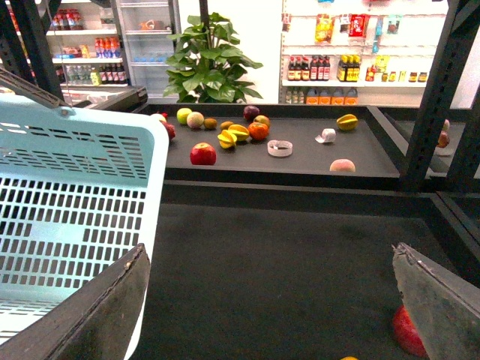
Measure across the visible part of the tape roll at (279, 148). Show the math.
Physical size ≈ 9.3 cm
Opposite edges: (268, 148), (292, 148)
Apparent size = 292 − 268 = 24 px
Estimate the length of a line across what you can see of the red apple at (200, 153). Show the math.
Physical size ≈ 8.7 cm
Opposite edges: (190, 153), (215, 153)
Apparent size = 215 − 190 = 25 px
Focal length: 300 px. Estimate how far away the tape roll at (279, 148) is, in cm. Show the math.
Distance from the camera = focal length × physical size / apparent size = 300 × 9.3 / 24 = 116.2 cm
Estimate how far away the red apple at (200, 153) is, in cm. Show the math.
Distance from the camera = focal length × physical size / apparent size = 300 × 8.7 / 25 = 104.4 cm
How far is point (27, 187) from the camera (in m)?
0.501
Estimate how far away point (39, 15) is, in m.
0.751
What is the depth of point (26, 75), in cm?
80.4
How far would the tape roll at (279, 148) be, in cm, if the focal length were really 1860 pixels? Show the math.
Distance from the camera = focal length × physical size / apparent size = 1860 × 9.3 / 24 = 720.8 cm
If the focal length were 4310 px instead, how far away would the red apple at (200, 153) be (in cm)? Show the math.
Distance from the camera = focal length × physical size / apparent size = 4310 × 8.7 / 25 = 1499.9 cm
